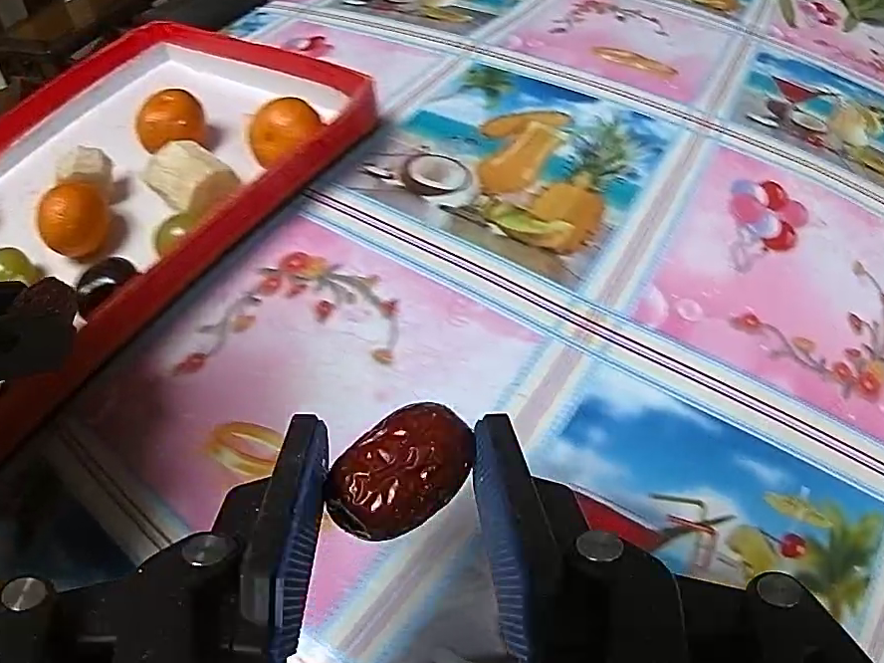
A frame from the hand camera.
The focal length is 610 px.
To place the tray @ (6, 168) at the horizontal centre of the image, should we move it left or right? -> Right.
As the image shows it, is the tray @ (6, 168) left or right of the dark date @ (404, 469)? -> Left.
hey, quick one: if someone slid the dark date @ (404, 469) over to the tray @ (6, 168), would it be getting closer to the camera or farther from it? -> Farther.
To drag the tray @ (6, 168) across to the dark date @ (404, 469), does it go up or down in the image? -> Down.
